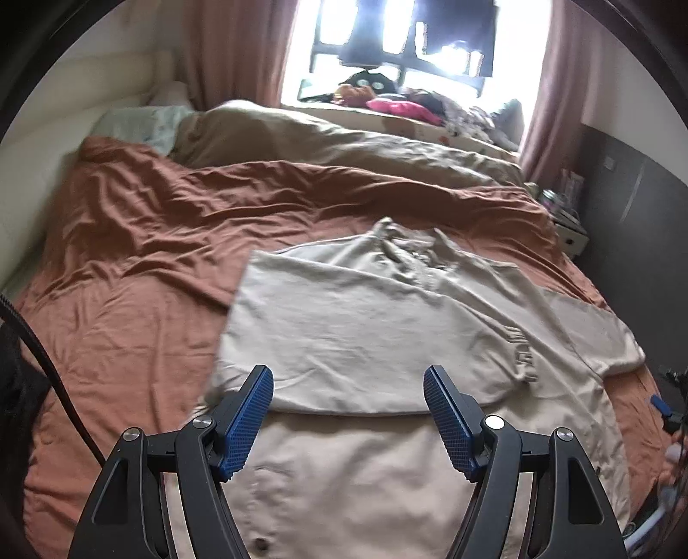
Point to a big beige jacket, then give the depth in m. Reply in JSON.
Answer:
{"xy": [370, 327], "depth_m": 0.353}

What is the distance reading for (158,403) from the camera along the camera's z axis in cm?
23.1

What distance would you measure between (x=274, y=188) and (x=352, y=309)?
42.2cm

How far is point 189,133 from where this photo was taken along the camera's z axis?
66.6 centimetres

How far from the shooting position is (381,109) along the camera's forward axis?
124.3 centimetres

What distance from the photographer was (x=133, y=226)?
436mm

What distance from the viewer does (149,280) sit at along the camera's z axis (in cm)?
38.0

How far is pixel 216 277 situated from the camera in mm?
408

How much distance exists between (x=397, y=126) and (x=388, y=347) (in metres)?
1.325

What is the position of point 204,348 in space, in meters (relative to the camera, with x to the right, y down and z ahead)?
(-0.184, 0.066, 0.306)

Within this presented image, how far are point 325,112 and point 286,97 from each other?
31.0cm

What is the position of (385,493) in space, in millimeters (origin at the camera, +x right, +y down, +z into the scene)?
(37, 183, 198)

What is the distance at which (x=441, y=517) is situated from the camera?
0.565ft

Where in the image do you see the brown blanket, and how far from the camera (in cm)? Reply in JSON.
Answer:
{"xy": [129, 267], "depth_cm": 39.4}

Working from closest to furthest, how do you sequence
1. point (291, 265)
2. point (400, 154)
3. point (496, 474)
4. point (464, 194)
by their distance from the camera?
point (496, 474) → point (291, 265) → point (464, 194) → point (400, 154)

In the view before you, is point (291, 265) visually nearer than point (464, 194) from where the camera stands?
Yes

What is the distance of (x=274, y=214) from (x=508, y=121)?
5.966ft

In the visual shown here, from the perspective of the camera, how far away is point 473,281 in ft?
1.568

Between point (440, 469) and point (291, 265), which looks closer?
point (440, 469)
